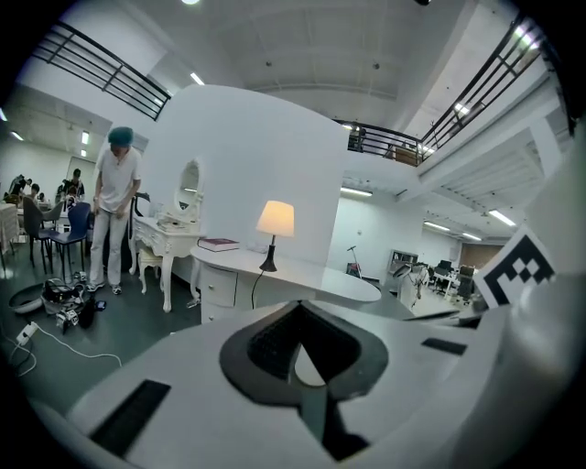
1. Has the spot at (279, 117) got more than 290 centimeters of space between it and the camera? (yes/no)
no
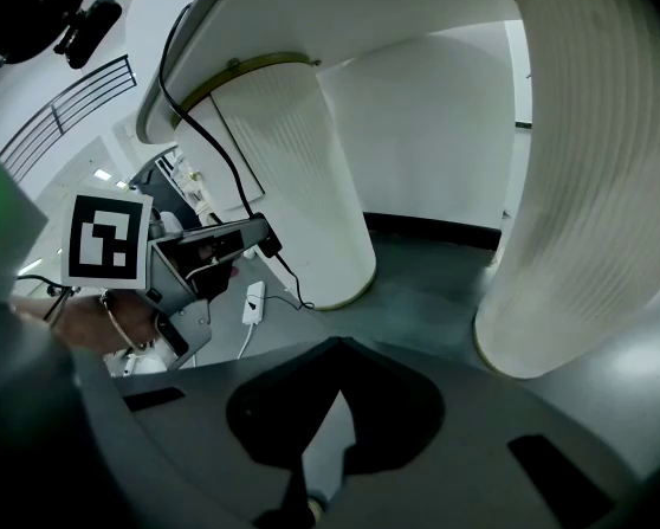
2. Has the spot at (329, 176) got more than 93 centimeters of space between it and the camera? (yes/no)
no
